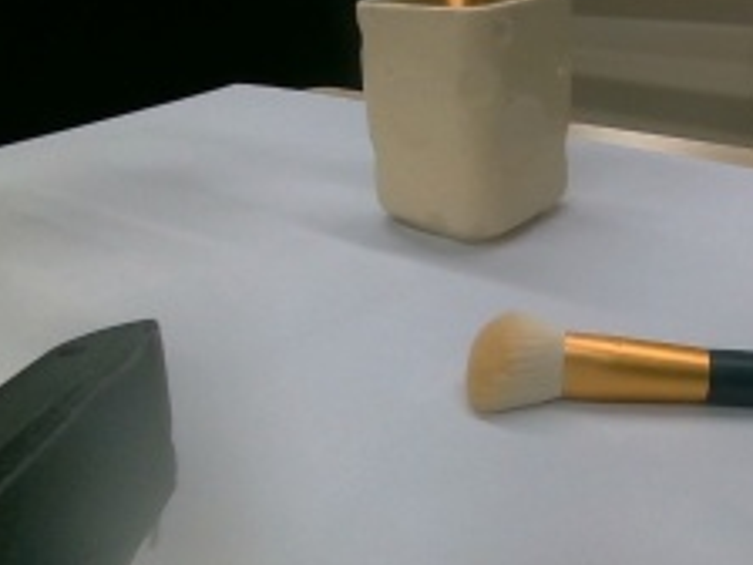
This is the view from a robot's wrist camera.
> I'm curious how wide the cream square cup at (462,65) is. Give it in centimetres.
9.7 centimetres
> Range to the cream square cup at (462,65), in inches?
12.1 inches
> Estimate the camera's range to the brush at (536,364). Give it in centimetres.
23.3 centimetres
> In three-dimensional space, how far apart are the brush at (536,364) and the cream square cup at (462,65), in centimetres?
14.2 centimetres
